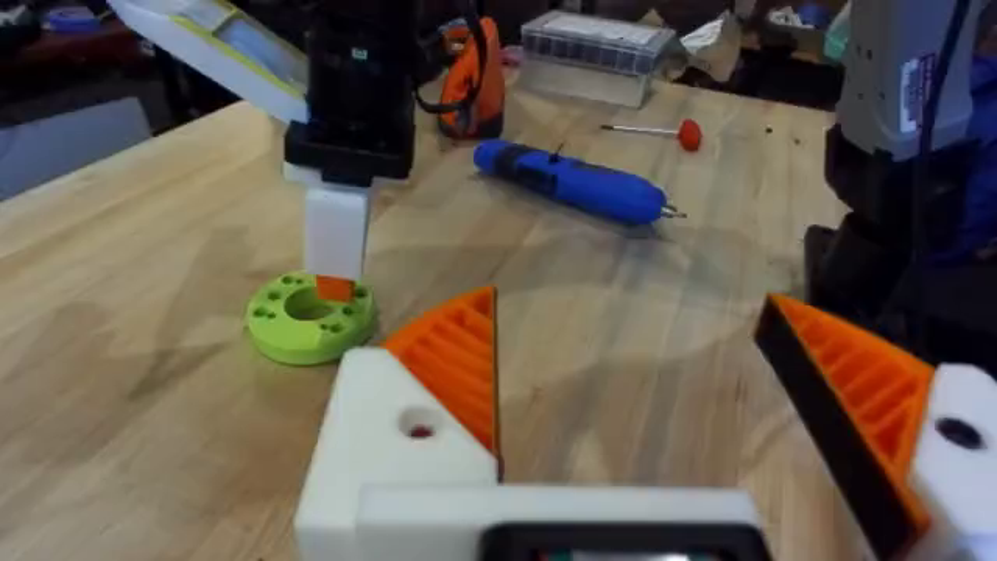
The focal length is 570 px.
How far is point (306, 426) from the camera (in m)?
0.35
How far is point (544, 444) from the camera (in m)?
0.34
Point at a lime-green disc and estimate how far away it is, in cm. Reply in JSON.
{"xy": [306, 328], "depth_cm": 38.5}
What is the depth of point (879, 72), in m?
0.34
